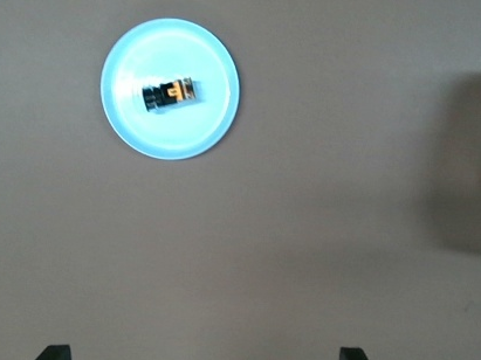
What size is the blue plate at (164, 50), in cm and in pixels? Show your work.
Real size ≈ 18.6 cm
Edges: (170, 19), (170, 159)
Apparent size = 159 − 19 = 140 px
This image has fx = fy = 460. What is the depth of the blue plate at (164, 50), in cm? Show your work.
Depth = focal length × real size ÷ apparent size = 460 × 18.6 ÷ 140 = 61.1 cm
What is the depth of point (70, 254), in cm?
66.5
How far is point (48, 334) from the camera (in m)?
0.687
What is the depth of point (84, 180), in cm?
64.8
